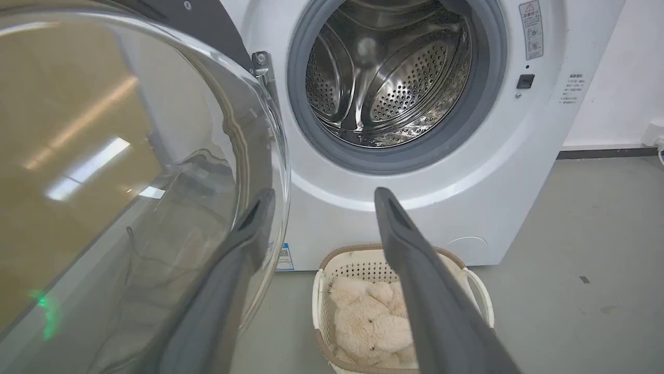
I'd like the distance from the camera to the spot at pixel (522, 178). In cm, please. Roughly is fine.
47 cm
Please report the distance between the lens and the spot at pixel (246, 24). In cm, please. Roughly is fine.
34 cm
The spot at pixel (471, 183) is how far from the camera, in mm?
481 mm
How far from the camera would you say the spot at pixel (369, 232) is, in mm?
558 mm
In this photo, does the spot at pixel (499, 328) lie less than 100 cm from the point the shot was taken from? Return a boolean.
true
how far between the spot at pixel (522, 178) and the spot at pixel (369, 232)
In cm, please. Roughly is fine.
31 cm
